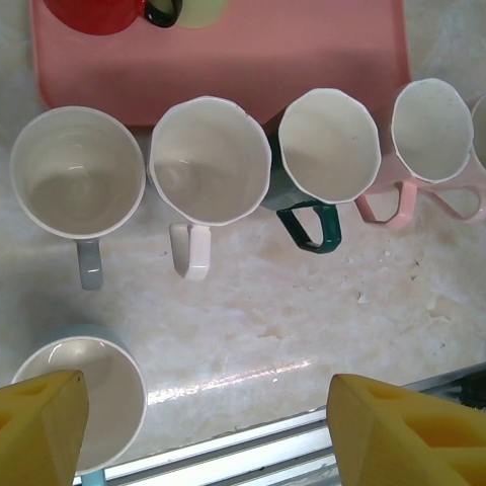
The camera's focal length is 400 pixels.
Were the wrist camera rolled upside down about its lens axis, would the thick handle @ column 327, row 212 show up to the left or right of the white mug @ column 210, row 156?
[1] right
[2] left
2
Shove the white mug @ column 210, row 156 toward the teal mug @ column 325, row 146: does it go right or left in this picture?
[1] right
[2] left
1
If the robot kept only the left half of the image, would the thick handle still be visible?
[1] yes
[2] no
2
